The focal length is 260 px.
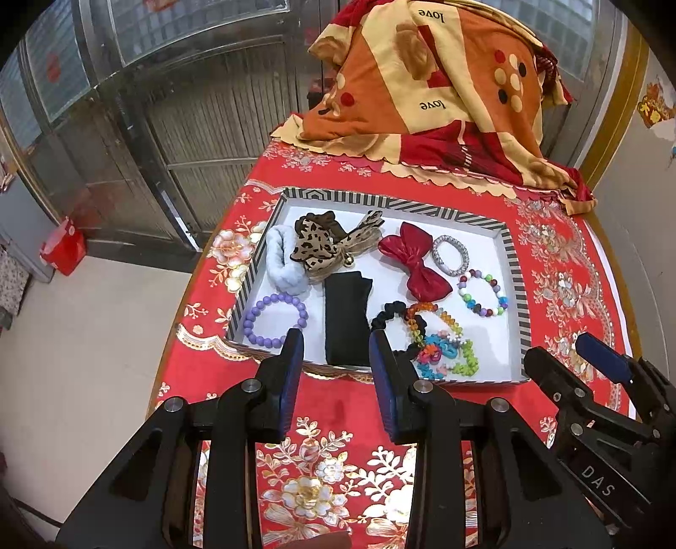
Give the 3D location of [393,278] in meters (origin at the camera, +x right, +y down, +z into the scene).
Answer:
(0.071, 0.003, 0.311)

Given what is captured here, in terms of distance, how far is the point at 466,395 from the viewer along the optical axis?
23.7cm

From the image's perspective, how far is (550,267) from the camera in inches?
12.64

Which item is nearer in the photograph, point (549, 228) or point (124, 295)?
point (549, 228)

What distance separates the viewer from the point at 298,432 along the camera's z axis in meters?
0.224

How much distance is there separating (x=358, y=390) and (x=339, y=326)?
0.230 feet

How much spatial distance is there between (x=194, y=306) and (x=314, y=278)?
153mm

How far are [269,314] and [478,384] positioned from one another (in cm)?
24.1

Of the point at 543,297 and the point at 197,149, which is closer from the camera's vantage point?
the point at 543,297

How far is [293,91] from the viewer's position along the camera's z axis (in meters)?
0.601

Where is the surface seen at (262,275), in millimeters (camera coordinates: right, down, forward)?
(-89, 0, 312)

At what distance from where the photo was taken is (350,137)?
17.88 inches

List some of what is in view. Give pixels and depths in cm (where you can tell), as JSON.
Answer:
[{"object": "striped-rim white tray", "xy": [513, 270], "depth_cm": 28.8}, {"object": "red bin", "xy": [63, 248]}, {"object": "red bow", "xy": [415, 261], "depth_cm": 29.7}, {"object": "multicolour bead bracelet", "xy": [481, 293]}, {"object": "purple bead bracelet", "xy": [275, 314]}, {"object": "black cloth", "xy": [349, 316], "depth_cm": 25.8}]

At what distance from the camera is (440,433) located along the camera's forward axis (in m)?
0.058

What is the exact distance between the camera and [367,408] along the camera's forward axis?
23.7 centimetres

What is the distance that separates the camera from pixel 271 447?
0.214 meters

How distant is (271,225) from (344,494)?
32.4cm

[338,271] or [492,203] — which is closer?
[338,271]
